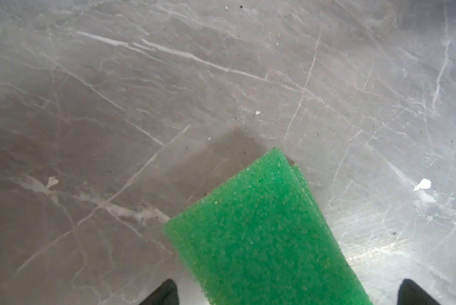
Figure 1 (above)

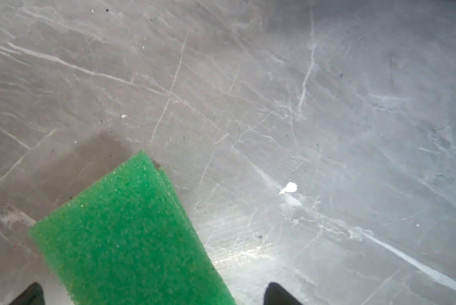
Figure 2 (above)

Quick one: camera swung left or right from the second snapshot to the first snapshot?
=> Left
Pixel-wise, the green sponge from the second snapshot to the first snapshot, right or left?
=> Right
